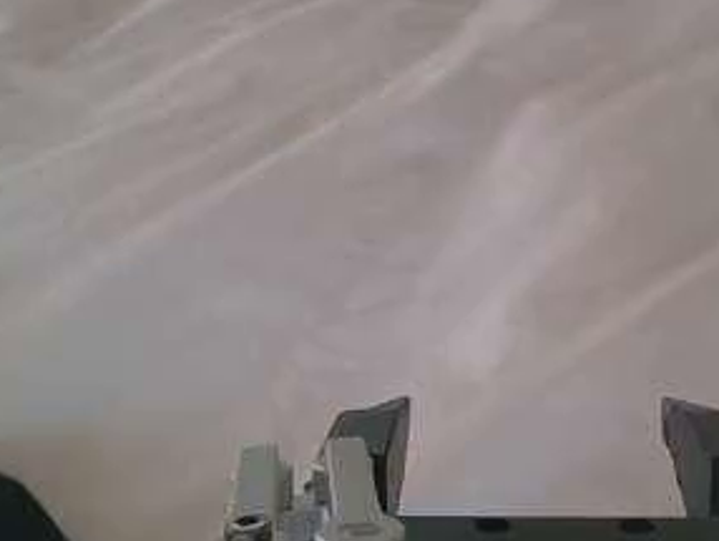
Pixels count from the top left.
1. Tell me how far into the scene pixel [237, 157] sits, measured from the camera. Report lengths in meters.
0.483
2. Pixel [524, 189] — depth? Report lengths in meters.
0.417
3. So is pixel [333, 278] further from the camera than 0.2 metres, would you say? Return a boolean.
true
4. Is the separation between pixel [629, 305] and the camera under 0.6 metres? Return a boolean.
true
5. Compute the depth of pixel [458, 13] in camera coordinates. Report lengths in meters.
0.620
